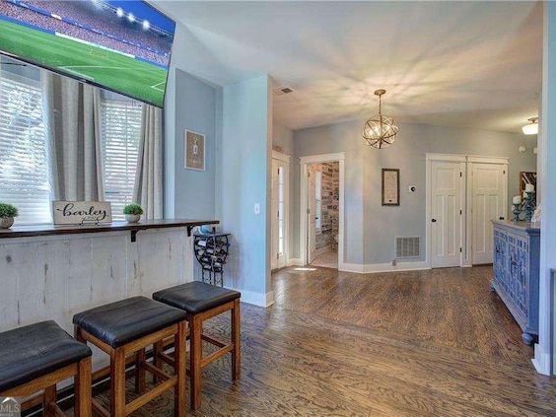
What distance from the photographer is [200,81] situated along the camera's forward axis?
3256 millimetres

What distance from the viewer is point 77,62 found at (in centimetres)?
184

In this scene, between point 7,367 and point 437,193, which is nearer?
point 7,367

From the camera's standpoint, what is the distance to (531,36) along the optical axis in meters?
2.36

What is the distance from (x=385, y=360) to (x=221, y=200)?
2.48 m

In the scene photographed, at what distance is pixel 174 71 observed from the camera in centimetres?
294

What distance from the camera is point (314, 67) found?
2894mm

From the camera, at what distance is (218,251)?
305 centimetres

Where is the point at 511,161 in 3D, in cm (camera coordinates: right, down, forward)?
(471, -96, 540)

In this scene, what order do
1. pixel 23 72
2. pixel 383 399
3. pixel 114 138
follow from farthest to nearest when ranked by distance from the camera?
pixel 114 138
pixel 23 72
pixel 383 399

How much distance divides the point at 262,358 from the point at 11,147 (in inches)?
98.3

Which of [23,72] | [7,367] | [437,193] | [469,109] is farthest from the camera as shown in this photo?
[437,193]

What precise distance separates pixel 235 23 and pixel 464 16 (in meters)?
1.83

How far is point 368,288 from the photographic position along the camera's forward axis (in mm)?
3832

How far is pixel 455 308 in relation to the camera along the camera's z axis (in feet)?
10.1

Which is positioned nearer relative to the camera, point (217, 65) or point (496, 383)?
point (496, 383)

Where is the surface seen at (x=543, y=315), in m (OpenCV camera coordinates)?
(1.89, 0.76, 1.90)

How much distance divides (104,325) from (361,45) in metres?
2.90

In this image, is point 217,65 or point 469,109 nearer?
point 217,65

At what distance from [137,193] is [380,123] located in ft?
10.4

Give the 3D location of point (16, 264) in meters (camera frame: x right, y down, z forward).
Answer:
(-1.30, 0.28, 1.30)

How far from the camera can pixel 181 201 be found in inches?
119

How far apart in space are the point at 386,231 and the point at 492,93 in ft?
8.20
